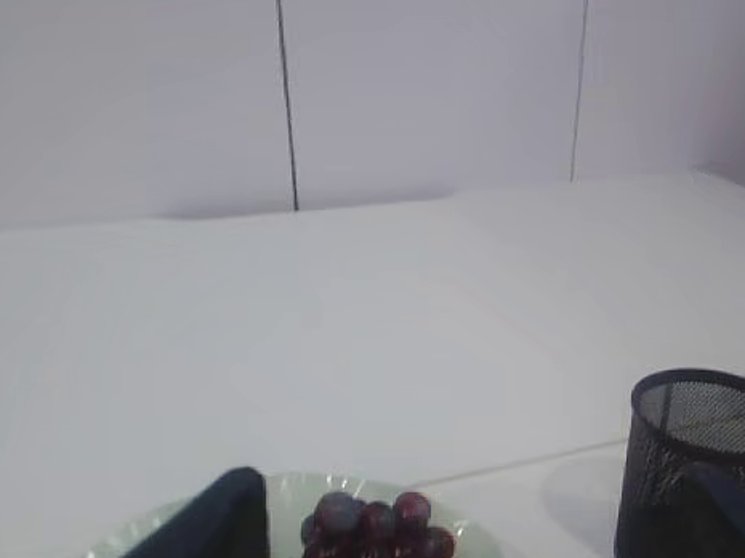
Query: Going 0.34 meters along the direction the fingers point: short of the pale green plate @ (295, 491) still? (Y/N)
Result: N
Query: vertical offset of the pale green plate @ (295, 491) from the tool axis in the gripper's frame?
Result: 0.163 meters down
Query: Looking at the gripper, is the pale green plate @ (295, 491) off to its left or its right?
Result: left
